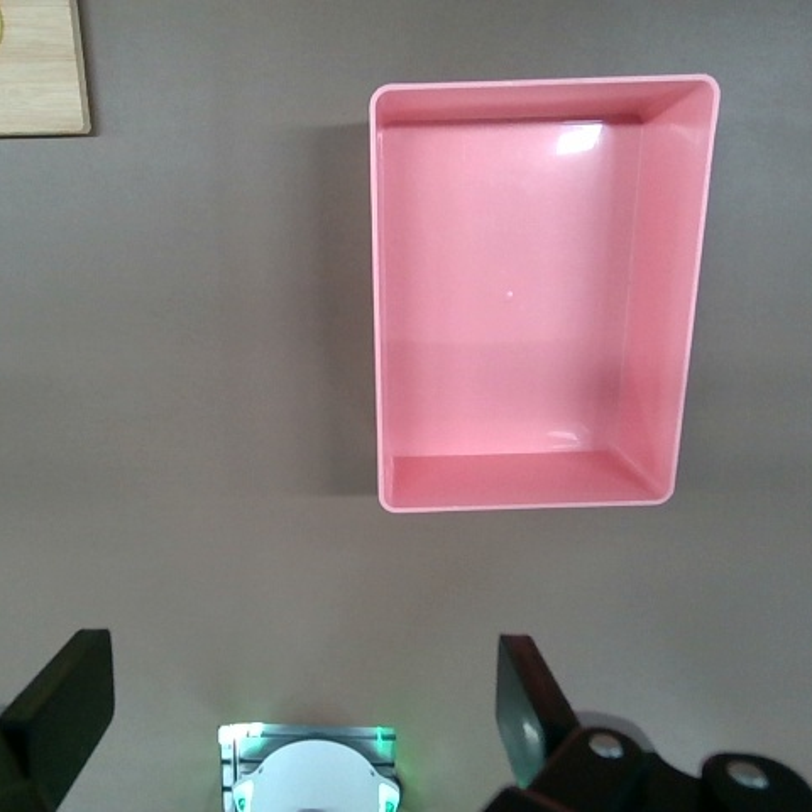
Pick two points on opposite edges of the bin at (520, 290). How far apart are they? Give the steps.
Real size: about 32.3 cm
Edge pixels: (543, 82), (553, 506)
Size in pixels = sqrt((553 - 543)^2 + (506 - 82)^2) = 424 px
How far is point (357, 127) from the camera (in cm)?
54.5
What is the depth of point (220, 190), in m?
0.560
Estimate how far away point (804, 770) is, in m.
0.736
